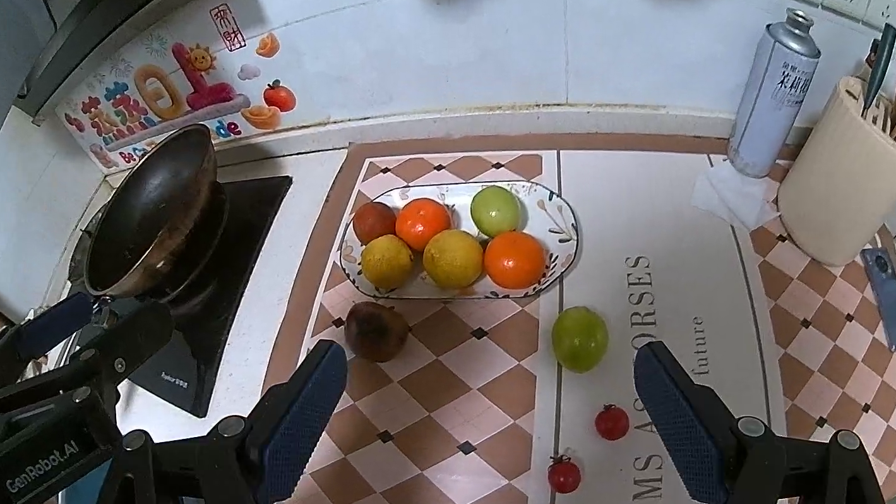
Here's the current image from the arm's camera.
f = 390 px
To grasp the green fruit located at <580, 337>, the gripper must open about five centimetres.
Out of the crumpled tissue located at <734, 193> and the green fruit located at <580, 337>, closest to the camera is the green fruit.
From the viewpoint of this photo, the dark brown fruit located at <377, 330> is thirty-five centimetres away.
From the spray can located at <773, 92> to the dark brown fruit located at <377, 330> it is fifty-two centimetres.
The oval patterned plate located at <565, 219> has a depth from the camera of forty-four centimetres.
